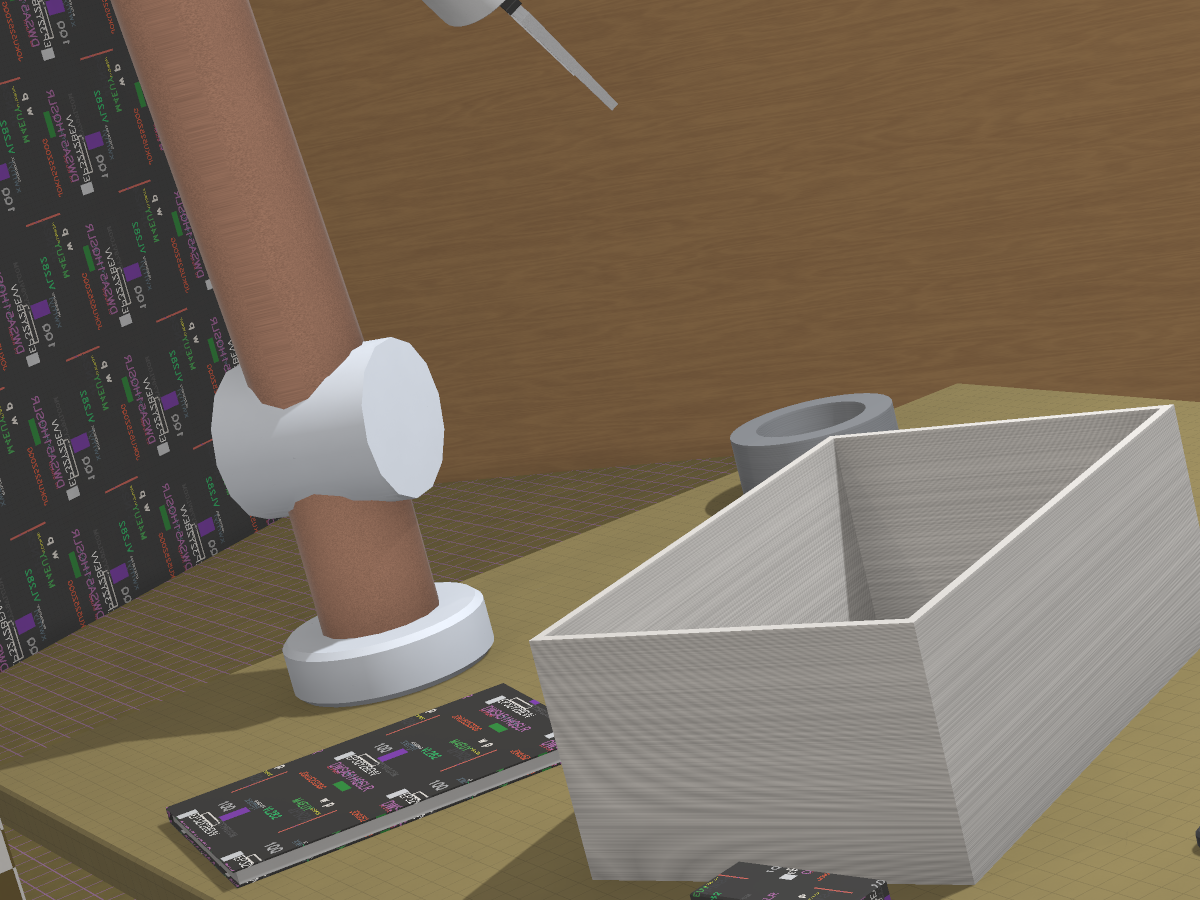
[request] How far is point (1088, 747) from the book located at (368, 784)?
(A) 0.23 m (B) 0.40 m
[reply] B
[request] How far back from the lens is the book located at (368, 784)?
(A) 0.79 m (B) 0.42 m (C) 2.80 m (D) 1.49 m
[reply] D
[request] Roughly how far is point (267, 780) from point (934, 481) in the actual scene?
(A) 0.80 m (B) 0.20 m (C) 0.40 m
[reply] C
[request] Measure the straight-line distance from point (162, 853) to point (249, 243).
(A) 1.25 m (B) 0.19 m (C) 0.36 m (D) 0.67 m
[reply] C
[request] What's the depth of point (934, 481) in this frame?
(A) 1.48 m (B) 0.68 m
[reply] A
